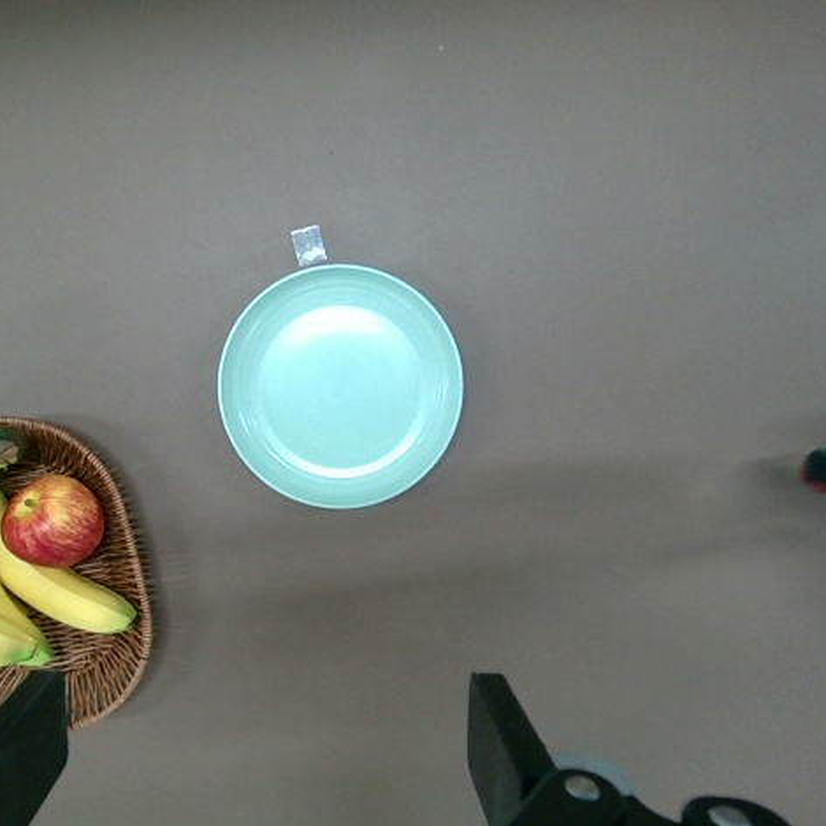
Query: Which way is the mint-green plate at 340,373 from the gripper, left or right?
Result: right
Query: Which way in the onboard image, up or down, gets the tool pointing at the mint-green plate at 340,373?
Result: up
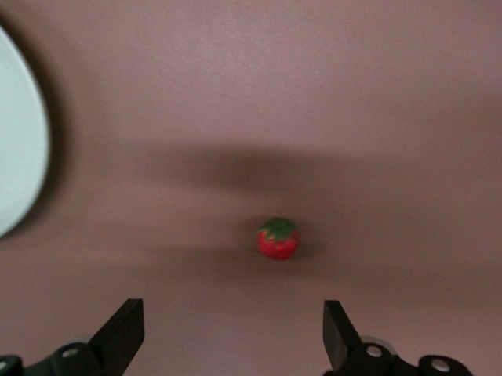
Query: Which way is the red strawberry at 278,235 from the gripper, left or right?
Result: right
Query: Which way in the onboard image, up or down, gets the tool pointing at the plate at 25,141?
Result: up
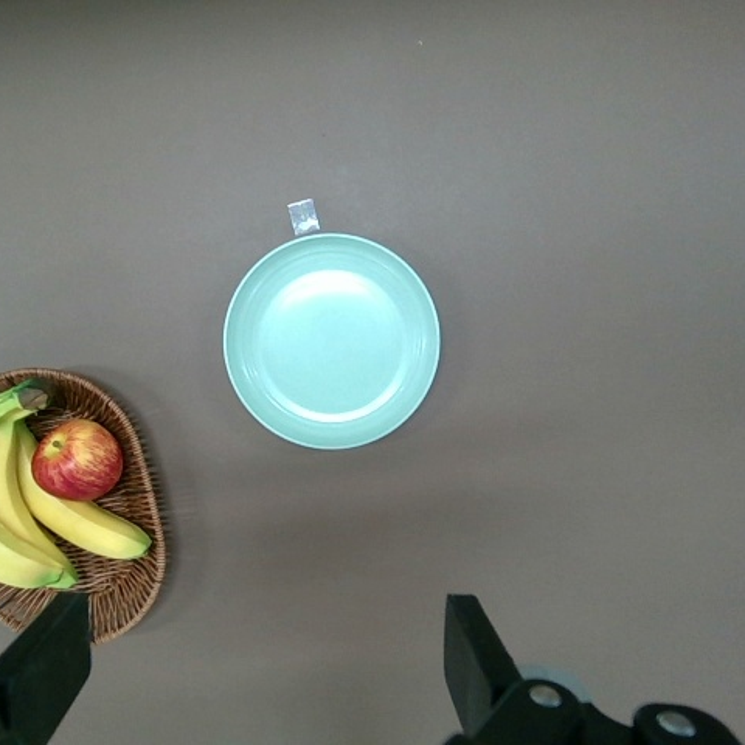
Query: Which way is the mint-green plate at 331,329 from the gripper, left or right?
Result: right
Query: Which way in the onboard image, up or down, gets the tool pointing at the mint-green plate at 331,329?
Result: up
